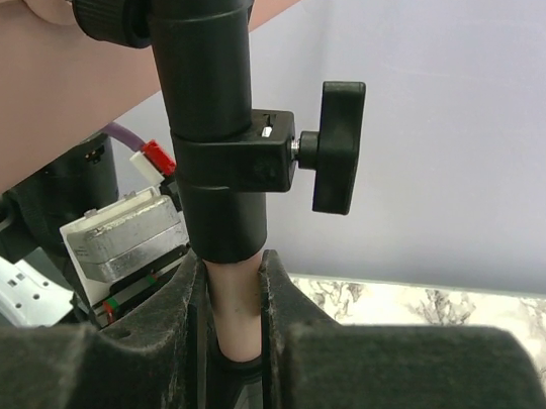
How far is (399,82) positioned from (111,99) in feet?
1.369

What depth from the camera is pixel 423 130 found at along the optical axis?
20.16 inches

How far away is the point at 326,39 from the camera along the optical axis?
474mm

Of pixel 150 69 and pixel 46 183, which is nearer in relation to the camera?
pixel 150 69

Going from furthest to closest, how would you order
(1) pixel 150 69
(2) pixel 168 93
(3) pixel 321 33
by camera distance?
(3) pixel 321 33
(1) pixel 150 69
(2) pixel 168 93

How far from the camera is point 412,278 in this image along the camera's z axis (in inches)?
25.39

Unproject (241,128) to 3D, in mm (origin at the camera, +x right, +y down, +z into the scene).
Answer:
(-8, -20, 104)

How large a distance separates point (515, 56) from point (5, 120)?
0.501 metres

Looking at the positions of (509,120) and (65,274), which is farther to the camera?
(509,120)

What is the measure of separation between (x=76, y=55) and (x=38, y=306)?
1.246 feet

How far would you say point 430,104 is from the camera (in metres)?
0.492

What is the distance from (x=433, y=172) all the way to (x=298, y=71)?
0.225 metres

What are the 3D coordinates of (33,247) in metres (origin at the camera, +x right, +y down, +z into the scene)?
(-0.178, 0.032, 0.285)

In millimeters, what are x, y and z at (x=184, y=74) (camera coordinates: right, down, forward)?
(-21, -31, 95)

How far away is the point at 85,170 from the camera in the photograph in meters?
0.226

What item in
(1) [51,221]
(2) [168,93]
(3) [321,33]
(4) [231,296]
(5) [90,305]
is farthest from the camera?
(3) [321,33]

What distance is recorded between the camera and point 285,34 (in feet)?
1.576

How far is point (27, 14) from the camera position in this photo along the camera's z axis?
0.351ft

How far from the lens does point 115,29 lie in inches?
3.91

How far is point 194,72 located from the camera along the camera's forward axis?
0.308 feet

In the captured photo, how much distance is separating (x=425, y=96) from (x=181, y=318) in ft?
1.572

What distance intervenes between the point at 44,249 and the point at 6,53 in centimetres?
19.6

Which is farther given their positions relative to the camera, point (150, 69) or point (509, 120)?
point (509, 120)
